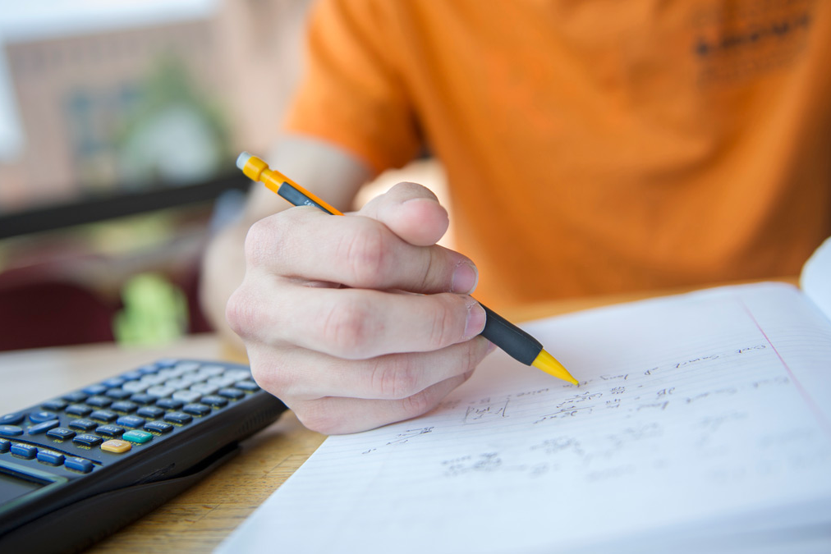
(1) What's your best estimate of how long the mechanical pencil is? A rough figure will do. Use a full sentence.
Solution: Along its longest axis, the mechanical pencil measures 5 inches.
